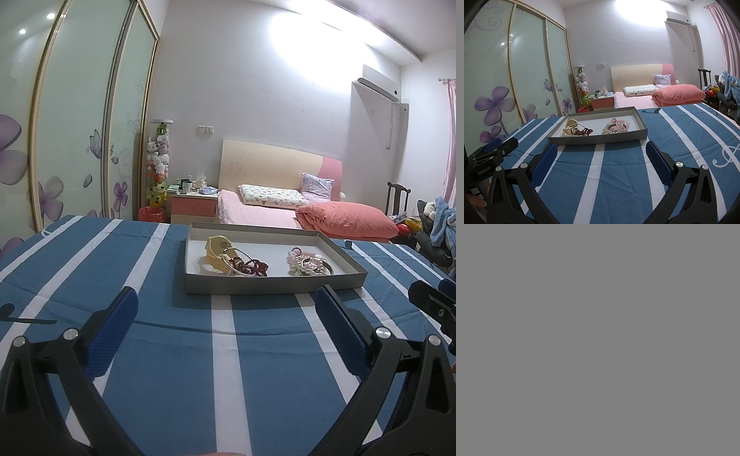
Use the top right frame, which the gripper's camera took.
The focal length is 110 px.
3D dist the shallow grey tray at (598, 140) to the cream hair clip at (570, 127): 14.3 cm
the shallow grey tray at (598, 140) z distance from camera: 30.5 cm
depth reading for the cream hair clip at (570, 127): 39.1 cm
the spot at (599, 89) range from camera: 237.5 cm
